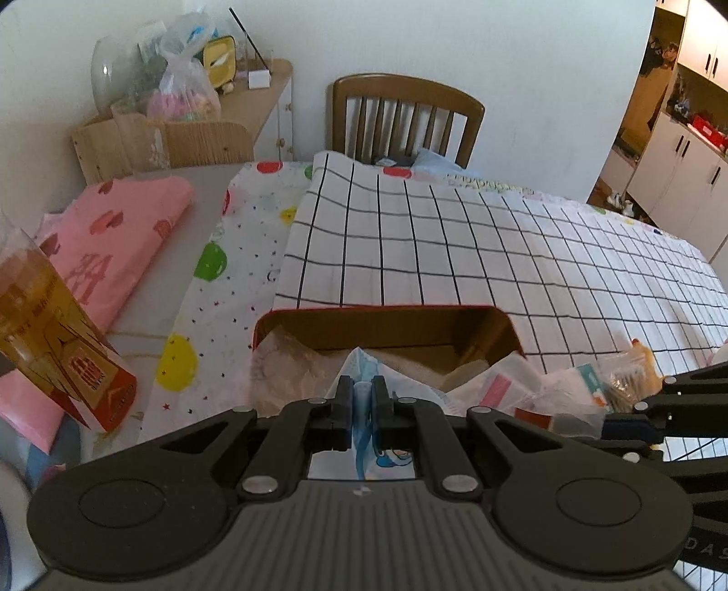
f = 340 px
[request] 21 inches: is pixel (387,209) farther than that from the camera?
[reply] no
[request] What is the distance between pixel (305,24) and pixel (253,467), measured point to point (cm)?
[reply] Approximately 110.1 centimeters.
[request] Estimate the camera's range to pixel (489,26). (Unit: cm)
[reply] Roughly 74.1 centimeters.
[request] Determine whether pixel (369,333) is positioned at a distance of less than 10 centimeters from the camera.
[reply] no
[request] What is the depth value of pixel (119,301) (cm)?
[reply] Somewhere near 27.7 centimeters.
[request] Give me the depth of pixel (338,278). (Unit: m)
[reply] Close to 0.329 meters.
